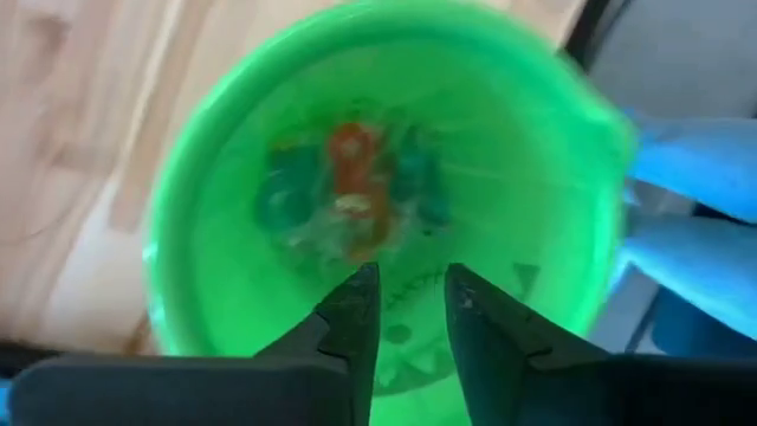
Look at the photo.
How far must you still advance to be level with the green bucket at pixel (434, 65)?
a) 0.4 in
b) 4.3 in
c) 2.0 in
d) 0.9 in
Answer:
c)
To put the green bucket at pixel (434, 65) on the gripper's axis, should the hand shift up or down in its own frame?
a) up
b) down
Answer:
a)
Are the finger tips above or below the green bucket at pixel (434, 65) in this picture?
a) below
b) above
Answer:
a)
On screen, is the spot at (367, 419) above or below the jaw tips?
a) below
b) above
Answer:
a)
